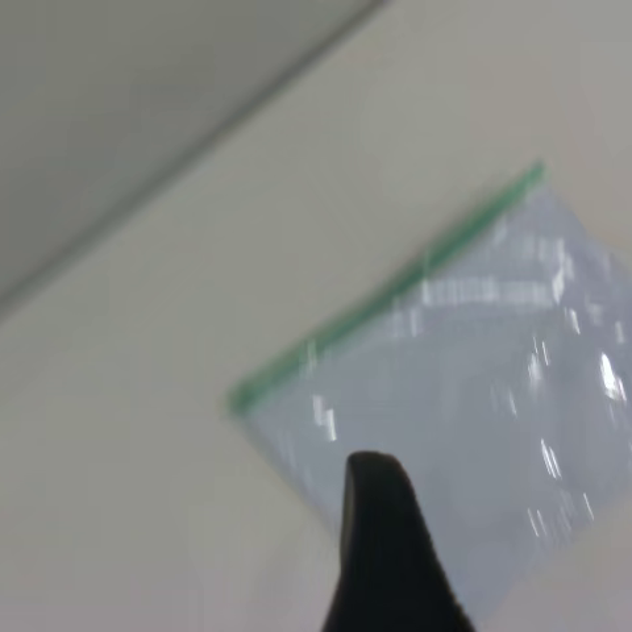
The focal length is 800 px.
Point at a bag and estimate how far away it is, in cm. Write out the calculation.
Pixel: (478, 356)
Opposite edges: (385, 286), (584, 526)
Apparent size = √((584 - 385)² + (526 - 286)²) = 312 px
Physical size ≈ 22.0 cm
Distance = focal length · physical size / apparent size = 800 · 22.0 / 312 = 56.4 cm
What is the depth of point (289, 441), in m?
0.61
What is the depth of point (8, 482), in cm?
61.4
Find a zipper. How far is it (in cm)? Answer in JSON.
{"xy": [386, 290], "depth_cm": 62.4}
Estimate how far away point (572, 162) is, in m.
0.64
